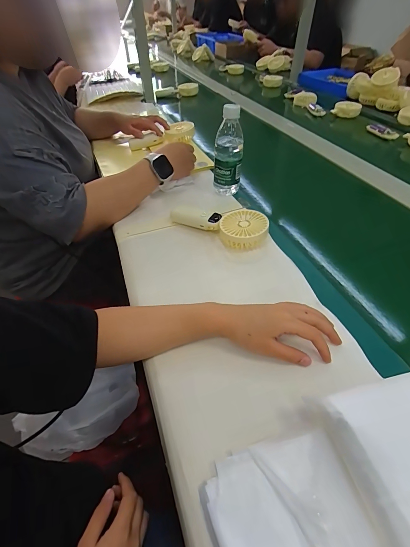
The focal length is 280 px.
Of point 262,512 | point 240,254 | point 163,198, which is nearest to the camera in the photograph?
point 262,512

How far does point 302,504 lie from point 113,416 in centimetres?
38.2

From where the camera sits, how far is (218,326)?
1.177ft

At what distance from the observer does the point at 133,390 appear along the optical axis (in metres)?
0.523

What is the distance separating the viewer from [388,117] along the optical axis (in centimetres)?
100.0

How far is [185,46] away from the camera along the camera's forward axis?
79.57 inches

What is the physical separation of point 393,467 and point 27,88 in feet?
2.773

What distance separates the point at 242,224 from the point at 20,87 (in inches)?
21.48

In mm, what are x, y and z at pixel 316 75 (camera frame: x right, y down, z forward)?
(531, -944, 1356)

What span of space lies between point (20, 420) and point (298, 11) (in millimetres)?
1824

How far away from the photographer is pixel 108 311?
0.375m

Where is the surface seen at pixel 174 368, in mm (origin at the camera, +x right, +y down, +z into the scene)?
(-40, 124, 371)

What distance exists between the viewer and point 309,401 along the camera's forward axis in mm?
278

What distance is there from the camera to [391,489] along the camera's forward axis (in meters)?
0.213

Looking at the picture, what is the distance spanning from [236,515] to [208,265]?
1.149 ft

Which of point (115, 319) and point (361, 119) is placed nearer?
point (115, 319)

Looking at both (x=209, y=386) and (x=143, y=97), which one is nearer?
(x=209, y=386)

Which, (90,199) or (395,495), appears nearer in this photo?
(395,495)

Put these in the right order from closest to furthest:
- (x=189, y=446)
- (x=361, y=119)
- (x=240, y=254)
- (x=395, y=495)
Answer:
(x=395, y=495), (x=189, y=446), (x=240, y=254), (x=361, y=119)

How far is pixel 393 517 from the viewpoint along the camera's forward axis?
20.4 cm

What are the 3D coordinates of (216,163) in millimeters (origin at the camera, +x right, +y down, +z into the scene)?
(25, -235, 610)

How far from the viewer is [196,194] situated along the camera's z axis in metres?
0.664

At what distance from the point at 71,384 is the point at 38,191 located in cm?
36.6
